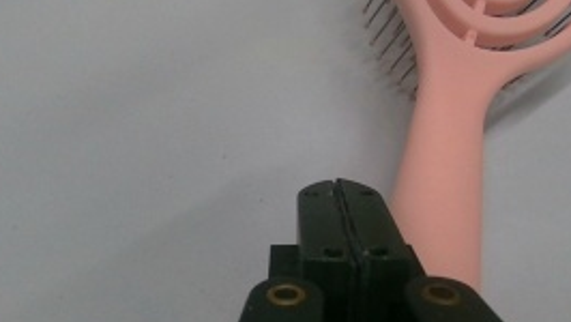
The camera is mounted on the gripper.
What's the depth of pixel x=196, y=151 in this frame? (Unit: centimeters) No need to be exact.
That's 14 cm.

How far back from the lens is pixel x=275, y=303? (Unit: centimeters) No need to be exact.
Its depth is about 7 cm.

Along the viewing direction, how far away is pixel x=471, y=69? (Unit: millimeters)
Estimated at 113 mm.

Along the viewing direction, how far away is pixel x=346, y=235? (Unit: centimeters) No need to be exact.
It's roughly 8 cm from the lens.

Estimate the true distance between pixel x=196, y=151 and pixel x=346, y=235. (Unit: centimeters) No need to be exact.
Just about 7 cm.

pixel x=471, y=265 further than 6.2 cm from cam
Yep

